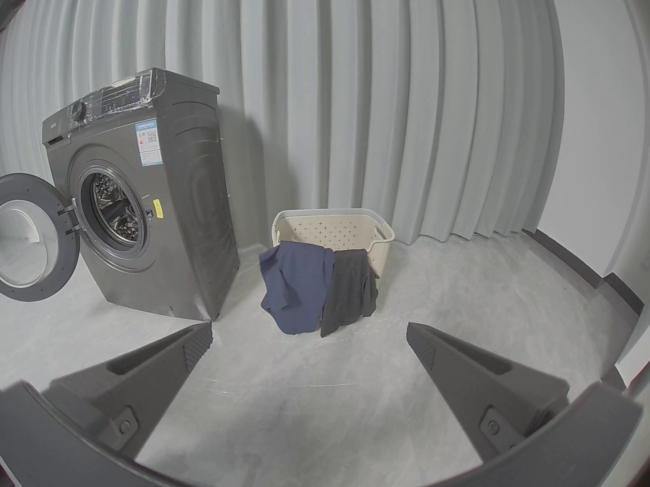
How wide must the gripper open to fit around the blue garment near (297, 270) in m? Round it. Just the number.

0.18

Which has the larger distance to the camera, the laundry basket near (337, 230) or the washing machine near (135, 200)?

laundry basket

Measure how far the blue garment near (297, 270) and the washing machine near (135, 200) are from each other. Answer in m. Round it. Just the number.

0.51

